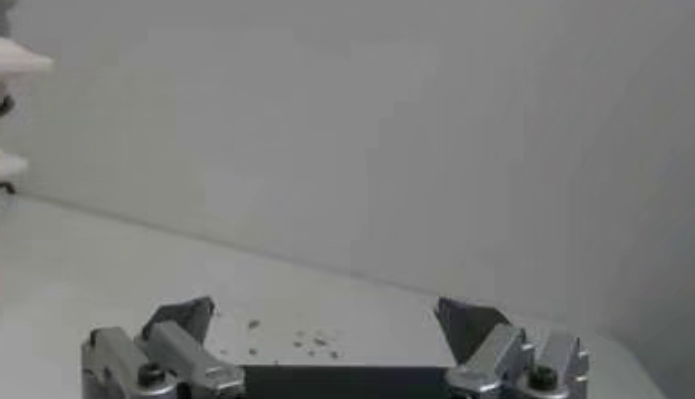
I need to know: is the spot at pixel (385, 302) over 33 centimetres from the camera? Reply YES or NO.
YES
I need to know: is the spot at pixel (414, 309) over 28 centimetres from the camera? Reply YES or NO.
YES
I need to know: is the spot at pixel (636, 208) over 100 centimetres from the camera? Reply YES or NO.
NO
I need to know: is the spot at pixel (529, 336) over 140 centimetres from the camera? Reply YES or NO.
NO
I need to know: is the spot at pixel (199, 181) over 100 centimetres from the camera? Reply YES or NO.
NO
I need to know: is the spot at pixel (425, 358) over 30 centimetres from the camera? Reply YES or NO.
YES
